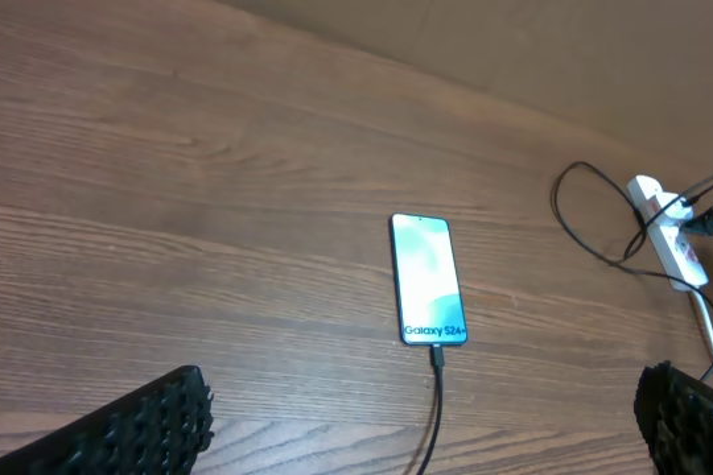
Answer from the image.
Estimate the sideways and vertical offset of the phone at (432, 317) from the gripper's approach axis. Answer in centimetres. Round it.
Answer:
It's 2 cm to the right and 20 cm down in the gripper's frame.
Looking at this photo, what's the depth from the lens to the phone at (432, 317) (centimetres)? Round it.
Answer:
Estimated at 46 cm.
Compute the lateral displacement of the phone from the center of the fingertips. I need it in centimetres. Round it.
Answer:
2 cm to the right, more or less.
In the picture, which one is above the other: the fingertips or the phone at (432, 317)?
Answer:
The phone at (432, 317) appears above the fingertips in the picture.
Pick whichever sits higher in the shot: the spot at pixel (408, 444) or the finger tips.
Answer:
In the shot, the finger tips appear higher than the spot at pixel (408, 444).
